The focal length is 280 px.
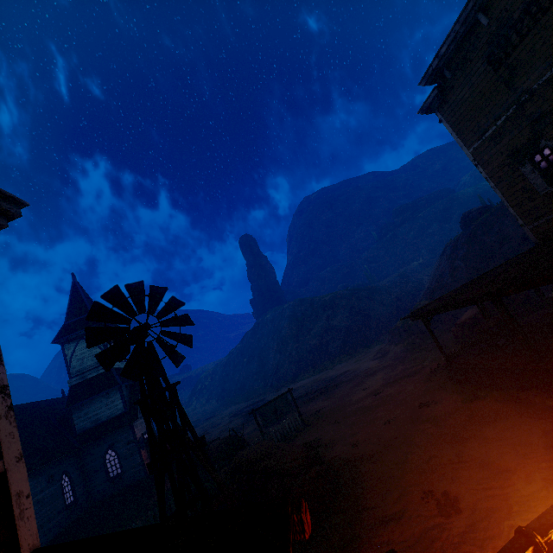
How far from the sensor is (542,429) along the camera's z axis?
7535 millimetres

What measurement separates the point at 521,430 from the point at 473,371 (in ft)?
12.9

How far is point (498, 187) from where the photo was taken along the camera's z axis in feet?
38.0

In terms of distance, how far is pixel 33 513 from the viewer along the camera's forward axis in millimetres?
2551

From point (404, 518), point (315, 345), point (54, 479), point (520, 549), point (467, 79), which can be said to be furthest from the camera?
point (315, 345)

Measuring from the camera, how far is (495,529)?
5504 mm

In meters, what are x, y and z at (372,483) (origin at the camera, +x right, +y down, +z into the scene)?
(3.05, 6.56, 8.77)

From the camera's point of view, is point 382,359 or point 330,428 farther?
point 382,359

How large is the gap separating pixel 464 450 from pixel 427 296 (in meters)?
26.6

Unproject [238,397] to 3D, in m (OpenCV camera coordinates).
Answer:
(-7.43, 23.83, 54.66)

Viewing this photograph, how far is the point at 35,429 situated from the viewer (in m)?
20.6

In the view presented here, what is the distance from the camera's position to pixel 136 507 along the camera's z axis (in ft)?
57.4

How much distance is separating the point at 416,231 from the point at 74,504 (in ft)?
238

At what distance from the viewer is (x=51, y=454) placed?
18.1 meters

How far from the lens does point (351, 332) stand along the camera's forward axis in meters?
42.6

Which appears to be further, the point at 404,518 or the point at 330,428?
the point at 330,428

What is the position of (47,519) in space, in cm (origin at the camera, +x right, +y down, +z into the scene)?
(-1339, 1425, 1620)

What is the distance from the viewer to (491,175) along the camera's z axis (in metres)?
11.7

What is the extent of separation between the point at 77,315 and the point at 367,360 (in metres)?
28.5

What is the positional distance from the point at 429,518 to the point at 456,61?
1557cm

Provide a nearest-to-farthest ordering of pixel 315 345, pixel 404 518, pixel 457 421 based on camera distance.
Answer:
pixel 404 518 < pixel 457 421 < pixel 315 345

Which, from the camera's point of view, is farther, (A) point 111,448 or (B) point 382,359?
(B) point 382,359

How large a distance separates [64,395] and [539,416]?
124ft
